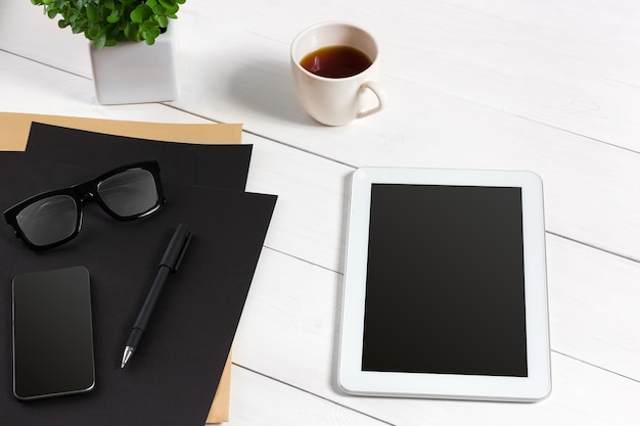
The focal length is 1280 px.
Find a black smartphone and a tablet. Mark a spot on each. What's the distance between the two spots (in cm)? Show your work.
Black smartphone: pixel (52, 333), depth ≈ 111.7 cm
Tablet: pixel (445, 286), depth ≈ 115.8 cm
Gap in the image plane ≈ 34.9 cm
Depth gap = 115.8 - 111.7 = 4.1 cm
Straight-line distance = sqrt(gap in the image plane^2 + depth gap^2) = sqrt(34.9^2 + 4.1^2) = 35.1 cm
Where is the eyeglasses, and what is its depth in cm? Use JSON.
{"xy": [67, 202], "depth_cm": 119.8}
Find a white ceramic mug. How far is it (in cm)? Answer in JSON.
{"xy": [337, 89], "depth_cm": 122.2}
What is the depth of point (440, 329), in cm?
113.3
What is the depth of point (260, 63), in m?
1.339
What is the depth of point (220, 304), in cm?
115.3
